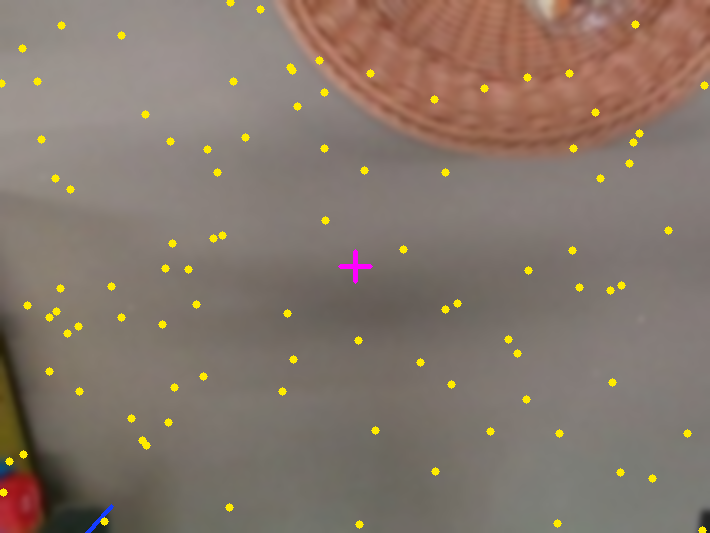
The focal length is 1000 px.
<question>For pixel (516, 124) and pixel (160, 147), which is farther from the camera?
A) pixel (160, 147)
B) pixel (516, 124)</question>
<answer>A</answer>
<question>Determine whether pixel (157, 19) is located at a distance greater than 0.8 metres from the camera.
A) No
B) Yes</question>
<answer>A</answer>
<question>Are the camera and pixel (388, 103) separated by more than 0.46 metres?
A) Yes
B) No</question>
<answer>A</answer>
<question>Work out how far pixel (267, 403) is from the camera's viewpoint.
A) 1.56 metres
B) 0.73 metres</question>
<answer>B</answer>
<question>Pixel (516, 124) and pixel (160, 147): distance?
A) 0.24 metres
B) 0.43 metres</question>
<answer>A</answer>
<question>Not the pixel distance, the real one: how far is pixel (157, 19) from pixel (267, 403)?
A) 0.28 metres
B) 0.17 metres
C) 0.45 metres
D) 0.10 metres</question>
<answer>A</answer>
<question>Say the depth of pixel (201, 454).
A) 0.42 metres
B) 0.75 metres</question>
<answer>B</answer>
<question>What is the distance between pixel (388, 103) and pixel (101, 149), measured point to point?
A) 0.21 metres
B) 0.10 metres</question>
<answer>A</answer>
